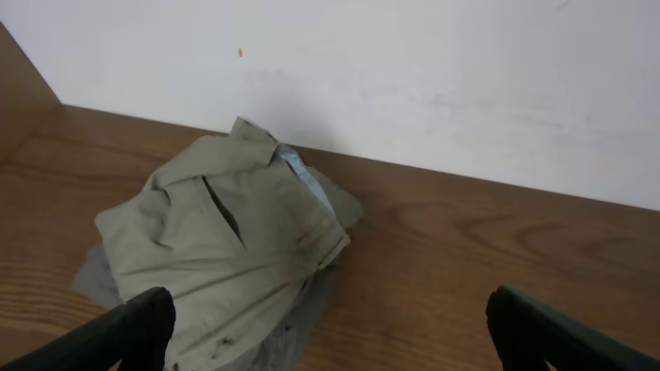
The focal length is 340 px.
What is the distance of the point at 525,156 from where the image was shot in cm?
52.3

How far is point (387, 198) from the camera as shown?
1.780 ft

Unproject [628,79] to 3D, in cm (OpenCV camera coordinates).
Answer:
(35.9, -12.9, 40.2)

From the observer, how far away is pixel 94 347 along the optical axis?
0.209 feet

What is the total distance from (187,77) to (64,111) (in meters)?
0.266

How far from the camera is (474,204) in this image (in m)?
0.551

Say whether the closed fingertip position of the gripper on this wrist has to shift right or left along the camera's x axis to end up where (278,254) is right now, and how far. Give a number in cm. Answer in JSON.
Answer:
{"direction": "left", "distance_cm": 6.1}

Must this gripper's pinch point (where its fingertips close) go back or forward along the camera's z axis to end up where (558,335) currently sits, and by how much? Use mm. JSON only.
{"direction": "back", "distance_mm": 27}

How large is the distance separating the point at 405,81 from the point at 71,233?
1.654 ft

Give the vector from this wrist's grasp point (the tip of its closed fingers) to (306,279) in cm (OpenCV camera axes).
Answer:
(-3.0, 7.6, 29.5)

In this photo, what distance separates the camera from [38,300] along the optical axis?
1.332 ft

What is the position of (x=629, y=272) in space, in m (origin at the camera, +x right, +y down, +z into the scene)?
(0.451, 0.132, 0.504)

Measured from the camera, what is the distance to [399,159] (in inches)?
22.63

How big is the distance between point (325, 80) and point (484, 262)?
35.1 cm

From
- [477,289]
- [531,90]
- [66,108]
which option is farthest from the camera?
[66,108]

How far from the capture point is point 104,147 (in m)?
0.548

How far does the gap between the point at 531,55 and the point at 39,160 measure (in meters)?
0.720

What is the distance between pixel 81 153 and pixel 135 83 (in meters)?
0.143

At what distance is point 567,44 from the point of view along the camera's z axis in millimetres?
381

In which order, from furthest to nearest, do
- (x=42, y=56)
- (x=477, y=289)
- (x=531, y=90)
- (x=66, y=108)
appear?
(x=66, y=108), (x=42, y=56), (x=477, y=289), (x=531, y=90)

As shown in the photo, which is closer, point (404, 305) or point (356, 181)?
point (404, 305)

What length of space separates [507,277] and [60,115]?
0.779m

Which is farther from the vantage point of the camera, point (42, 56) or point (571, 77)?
point (42, 56)

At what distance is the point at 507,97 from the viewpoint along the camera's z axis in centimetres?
44.7

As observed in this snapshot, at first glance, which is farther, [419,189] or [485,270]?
[419,189]

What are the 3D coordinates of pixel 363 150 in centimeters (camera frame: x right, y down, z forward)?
(5.2, -6.0, 57.2)

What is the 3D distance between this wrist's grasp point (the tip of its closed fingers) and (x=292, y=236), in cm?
30.7
